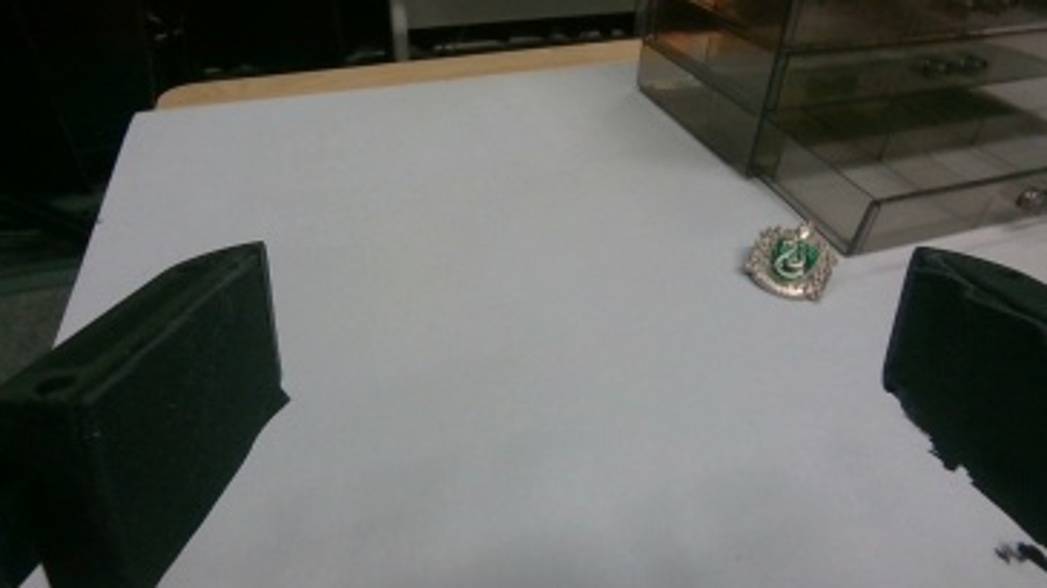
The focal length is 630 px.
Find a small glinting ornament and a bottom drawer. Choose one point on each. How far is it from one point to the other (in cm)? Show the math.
Small glinting ornament: at (790, 265), depth: about 26.7 cm
Bottom drawer: at (905, 170), depth: about 34.9 cm
Gap in the image plane: about 11.3 cm
Depth gap = 34.9 - 26.7 = 8.2 cm
Total distance = sqrt(gap in the image plane^2 + depth gap^2) = sqrt(11.3^2 + 8.2^2) = 14.0 cm
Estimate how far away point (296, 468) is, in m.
0.192
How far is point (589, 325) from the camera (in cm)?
24.6
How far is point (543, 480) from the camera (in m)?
0.191
